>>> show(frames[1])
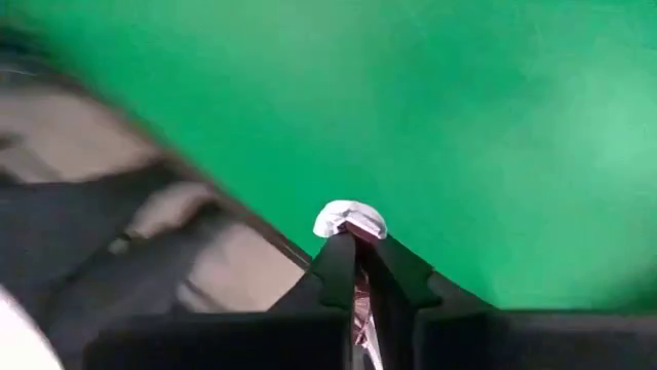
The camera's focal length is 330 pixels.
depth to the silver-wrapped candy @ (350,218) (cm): 10
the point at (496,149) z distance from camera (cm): 18
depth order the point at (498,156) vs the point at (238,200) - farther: point at (238,200)
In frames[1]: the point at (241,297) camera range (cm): 28
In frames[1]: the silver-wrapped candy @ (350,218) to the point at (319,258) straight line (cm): 2
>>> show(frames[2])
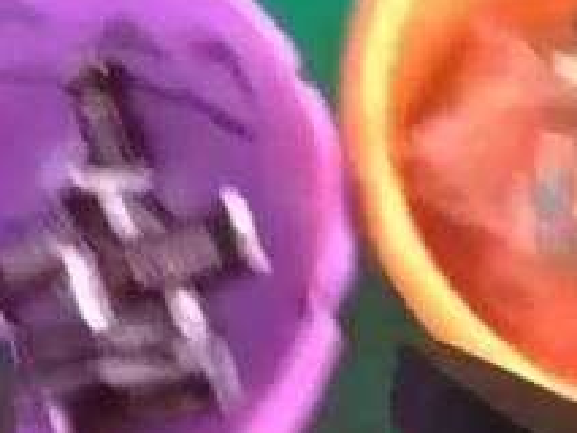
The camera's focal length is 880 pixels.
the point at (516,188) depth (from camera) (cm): 27
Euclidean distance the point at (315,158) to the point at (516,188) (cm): 8
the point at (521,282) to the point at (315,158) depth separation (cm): 5
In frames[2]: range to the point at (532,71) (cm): 28
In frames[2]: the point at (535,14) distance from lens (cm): 29
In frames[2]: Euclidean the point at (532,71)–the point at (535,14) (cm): 2
